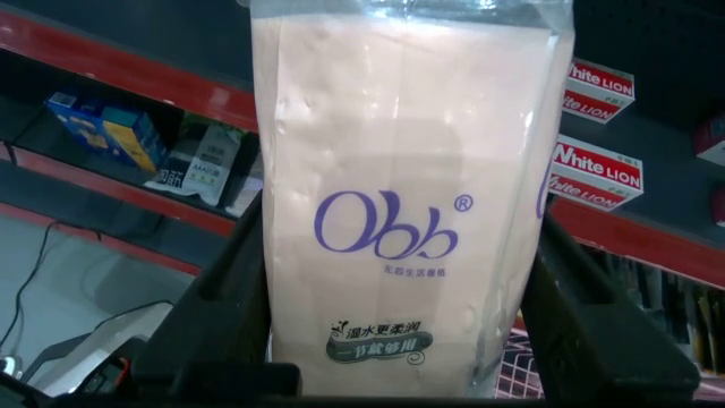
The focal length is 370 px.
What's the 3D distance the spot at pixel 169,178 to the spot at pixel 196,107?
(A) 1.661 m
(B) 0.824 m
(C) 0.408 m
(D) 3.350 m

C

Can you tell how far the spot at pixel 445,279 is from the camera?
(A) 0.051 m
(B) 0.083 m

B

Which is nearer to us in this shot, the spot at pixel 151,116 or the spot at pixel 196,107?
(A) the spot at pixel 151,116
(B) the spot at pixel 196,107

B

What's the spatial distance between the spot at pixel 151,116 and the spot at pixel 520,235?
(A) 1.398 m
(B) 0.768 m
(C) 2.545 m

B

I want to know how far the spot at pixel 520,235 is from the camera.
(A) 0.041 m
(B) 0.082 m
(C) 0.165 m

B

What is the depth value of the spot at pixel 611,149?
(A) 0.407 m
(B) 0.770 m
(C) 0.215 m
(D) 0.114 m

A

